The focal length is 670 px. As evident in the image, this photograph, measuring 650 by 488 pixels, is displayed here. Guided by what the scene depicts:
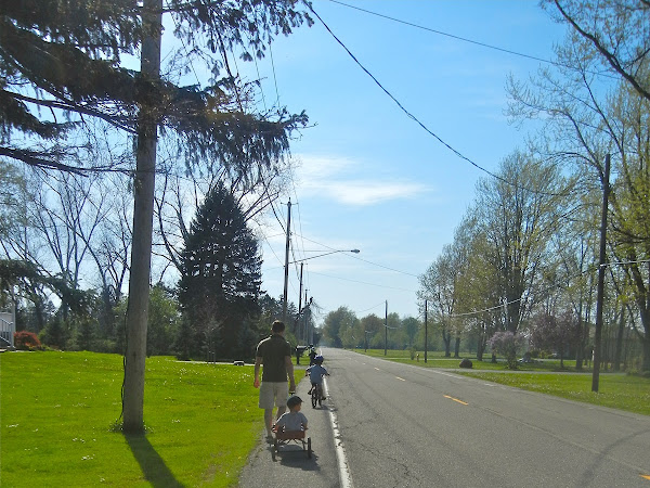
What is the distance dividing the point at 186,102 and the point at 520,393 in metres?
19.8

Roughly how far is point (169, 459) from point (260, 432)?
318cm

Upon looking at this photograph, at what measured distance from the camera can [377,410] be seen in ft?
52.8

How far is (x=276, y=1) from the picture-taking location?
8.59 meters

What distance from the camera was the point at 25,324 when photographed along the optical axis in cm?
5434

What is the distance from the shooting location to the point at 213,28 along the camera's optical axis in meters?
8.62

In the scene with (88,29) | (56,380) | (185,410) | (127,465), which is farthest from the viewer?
(56,380)

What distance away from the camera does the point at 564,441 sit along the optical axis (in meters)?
11.4

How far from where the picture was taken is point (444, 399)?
19438 millimetres

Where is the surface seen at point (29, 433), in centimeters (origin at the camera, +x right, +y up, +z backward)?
(-472, -302, -1069)

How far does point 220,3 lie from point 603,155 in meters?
31.2

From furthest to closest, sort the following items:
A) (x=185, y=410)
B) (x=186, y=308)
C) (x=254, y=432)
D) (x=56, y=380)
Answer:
(x=186, y=308) > (x=56, y=380) > (x=185, y=410) > (x=254, y=432)

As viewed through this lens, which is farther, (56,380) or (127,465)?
(56,380)

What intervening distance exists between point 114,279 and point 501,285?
3607 cm

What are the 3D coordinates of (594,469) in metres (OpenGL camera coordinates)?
(3.61, -3.01, -8.97)

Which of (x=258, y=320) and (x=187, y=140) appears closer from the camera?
(x=187, y=140)

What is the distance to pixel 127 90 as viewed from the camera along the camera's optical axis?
7.84m

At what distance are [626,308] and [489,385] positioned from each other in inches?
912

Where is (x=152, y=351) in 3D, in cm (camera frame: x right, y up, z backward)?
(-1343, -838, -5197)

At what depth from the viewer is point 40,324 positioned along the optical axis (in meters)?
51.4

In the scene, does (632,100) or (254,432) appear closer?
(254,432)

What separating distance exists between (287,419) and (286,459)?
56cm

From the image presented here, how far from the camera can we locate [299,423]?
31.9ft
